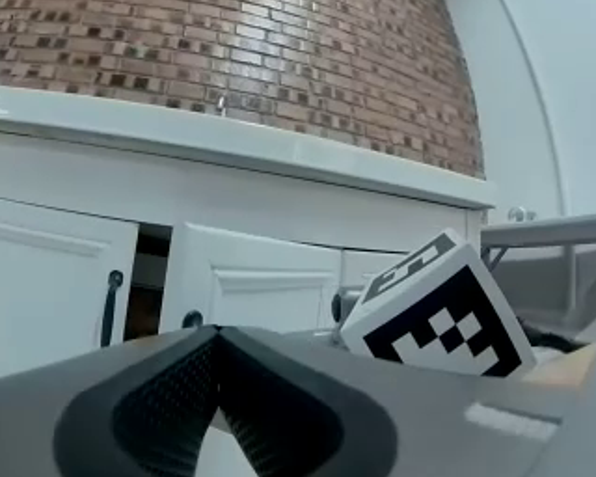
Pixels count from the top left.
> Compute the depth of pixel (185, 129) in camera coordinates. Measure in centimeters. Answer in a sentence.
It's about 29.5 centimeters away.
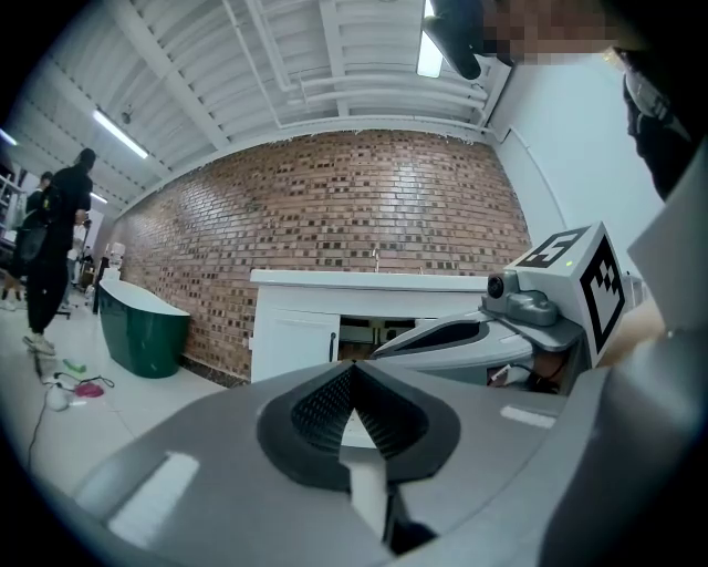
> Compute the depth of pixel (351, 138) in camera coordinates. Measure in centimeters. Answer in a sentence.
It's about 142.1 centimeters away.
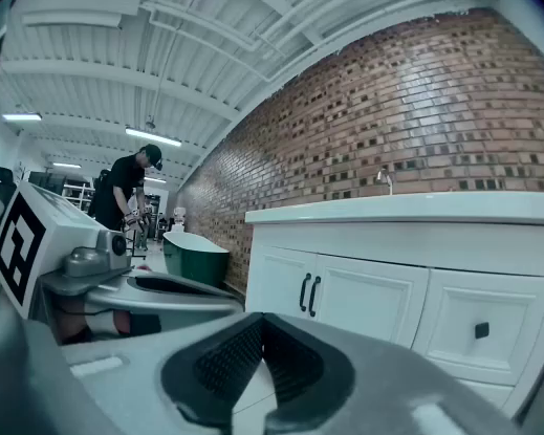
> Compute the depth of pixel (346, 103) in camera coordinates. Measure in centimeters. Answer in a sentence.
It's about 100.1 centimeters away.
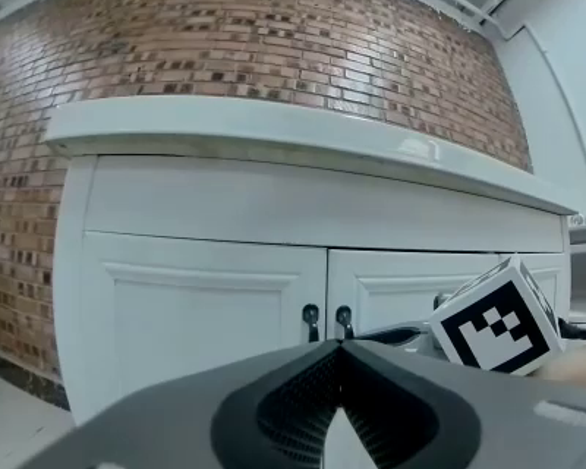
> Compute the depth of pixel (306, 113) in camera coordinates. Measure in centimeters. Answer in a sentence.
It's about 21.4 centimeters away.
